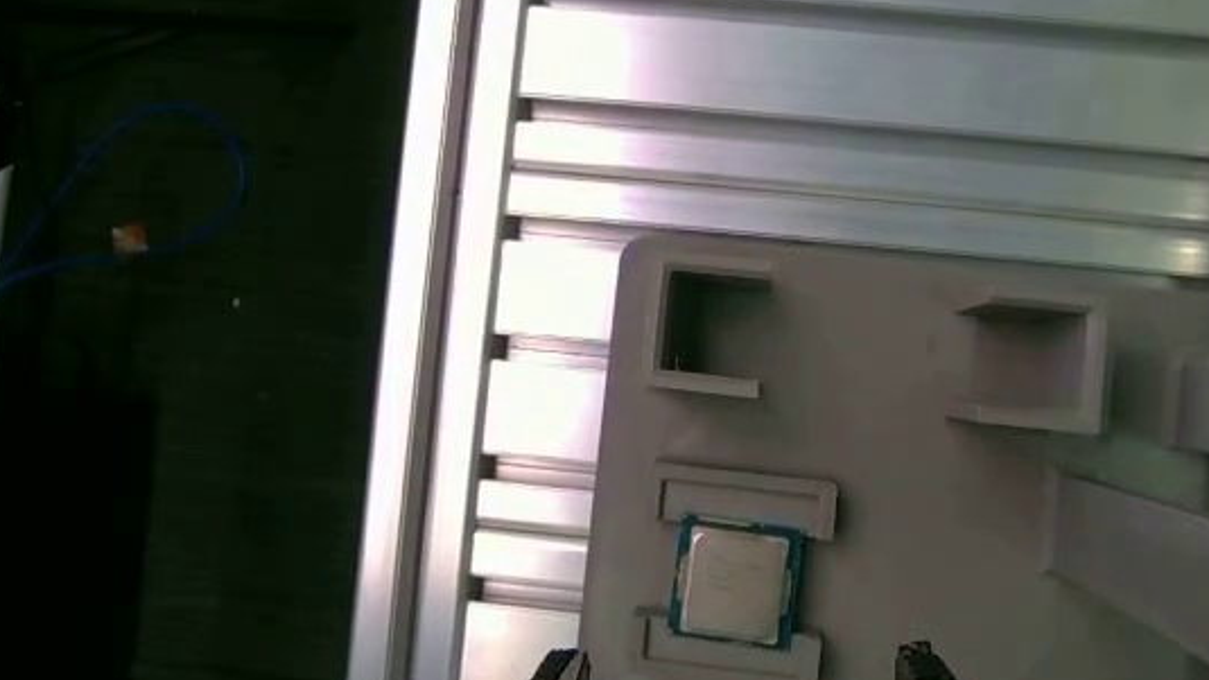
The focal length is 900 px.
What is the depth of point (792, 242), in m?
0.295
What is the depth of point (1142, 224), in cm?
29.0
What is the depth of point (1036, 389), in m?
0.276
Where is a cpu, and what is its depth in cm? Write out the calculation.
Pixel: (735, 579)
Edge pixels: (677, 574), (798, 591)
Apparent size = sqrt((798 - 677)**2 + (591 - 574)**2) = 122 px
Real size ~ 3.7 cm
Distance from the camera = focal length * real size / apparent size = 900 * 3.7 / 122 = 27.3 cm
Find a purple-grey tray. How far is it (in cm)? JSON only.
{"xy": [941, 522], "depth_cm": 28.1}
